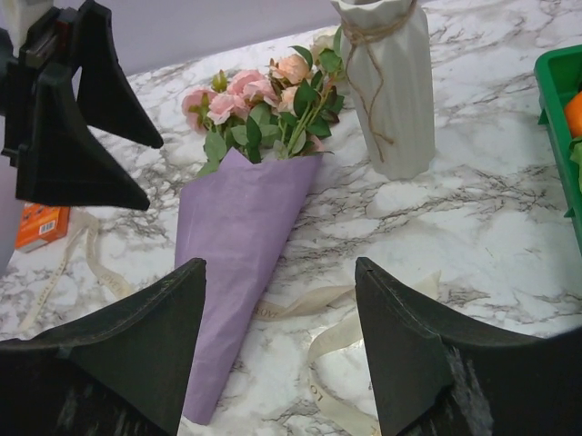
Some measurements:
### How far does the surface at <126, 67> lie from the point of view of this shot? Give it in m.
0.81 m.

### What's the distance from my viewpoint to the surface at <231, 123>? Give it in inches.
22 in.

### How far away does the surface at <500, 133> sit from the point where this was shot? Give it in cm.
44 cm.

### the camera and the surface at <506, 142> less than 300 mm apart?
No.

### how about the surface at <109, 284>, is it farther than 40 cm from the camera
Yes.

